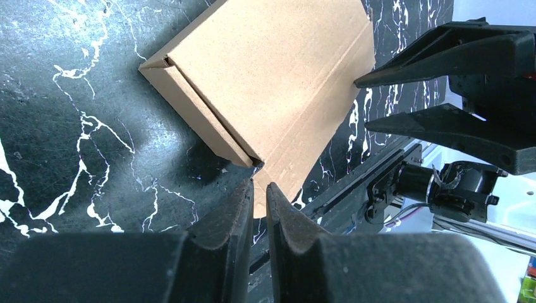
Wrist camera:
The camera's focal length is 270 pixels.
What left-right shift would put the TCP in line with the paper box located at [253, 72]? 4 mm left
How far to go forward till I'm level with the paper box located at [253, 72]? around 74 mm
